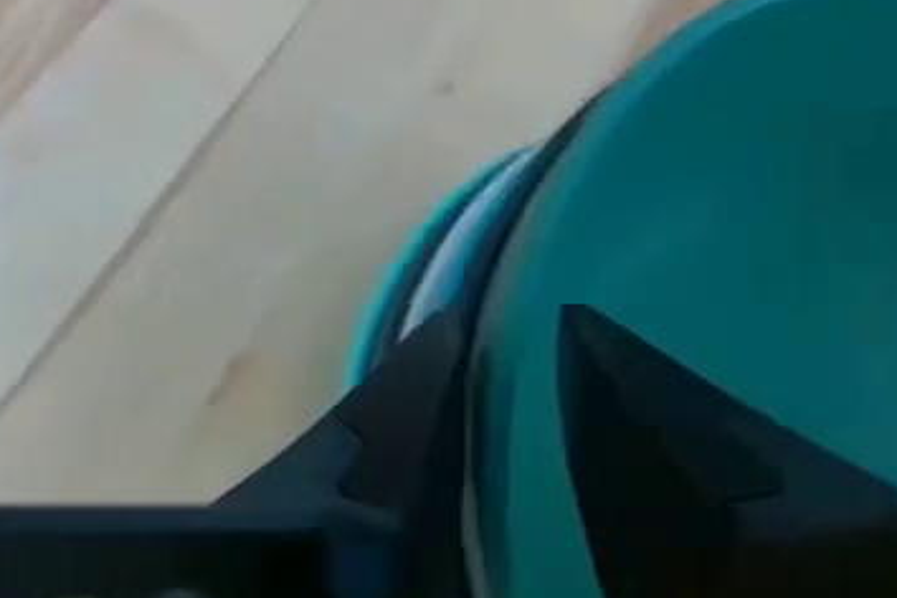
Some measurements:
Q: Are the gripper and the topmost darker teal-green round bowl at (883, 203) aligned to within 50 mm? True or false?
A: False
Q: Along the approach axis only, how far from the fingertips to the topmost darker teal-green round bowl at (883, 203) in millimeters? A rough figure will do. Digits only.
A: 48
